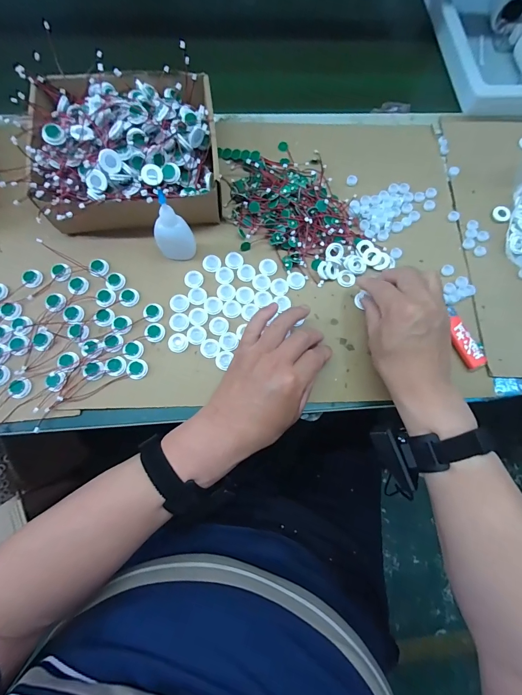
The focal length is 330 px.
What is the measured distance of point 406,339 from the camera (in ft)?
1.066

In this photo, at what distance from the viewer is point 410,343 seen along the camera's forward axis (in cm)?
32.4

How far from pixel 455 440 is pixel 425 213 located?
0.317 metres

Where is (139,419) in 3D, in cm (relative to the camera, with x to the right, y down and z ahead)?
(-13.8, 8.2, 37.2)

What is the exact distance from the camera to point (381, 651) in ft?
1.356

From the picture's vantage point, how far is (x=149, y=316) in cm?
39.1

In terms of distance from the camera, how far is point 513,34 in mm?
547

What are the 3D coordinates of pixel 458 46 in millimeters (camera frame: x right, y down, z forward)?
(299, -456, 495)

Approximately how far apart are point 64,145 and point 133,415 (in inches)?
12.30

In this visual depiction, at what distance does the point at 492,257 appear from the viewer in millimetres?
434

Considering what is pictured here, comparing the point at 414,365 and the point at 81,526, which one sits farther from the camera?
the point at 414,365

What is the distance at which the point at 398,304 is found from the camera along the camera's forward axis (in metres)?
0.326

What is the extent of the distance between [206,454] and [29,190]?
13.10 inches

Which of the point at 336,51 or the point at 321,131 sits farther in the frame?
the point at 336,51

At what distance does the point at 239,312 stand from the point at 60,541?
0.924 feet

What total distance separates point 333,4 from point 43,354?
0.869 metres

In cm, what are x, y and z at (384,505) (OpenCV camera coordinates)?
(38.8, 49.7, 102.6)

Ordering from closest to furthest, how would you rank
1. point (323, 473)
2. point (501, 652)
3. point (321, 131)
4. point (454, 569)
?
point (501, 652) → point (454, 569) → point (321, 131) → point (323, 473)

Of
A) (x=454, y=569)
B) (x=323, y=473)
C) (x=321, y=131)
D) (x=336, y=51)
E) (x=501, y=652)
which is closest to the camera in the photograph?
(x=501, y=652)

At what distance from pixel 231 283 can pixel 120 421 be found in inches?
8.25

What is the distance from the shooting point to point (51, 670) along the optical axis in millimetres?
238

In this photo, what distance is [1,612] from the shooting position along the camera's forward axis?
25.0 cm

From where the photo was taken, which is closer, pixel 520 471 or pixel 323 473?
pixel 323 473
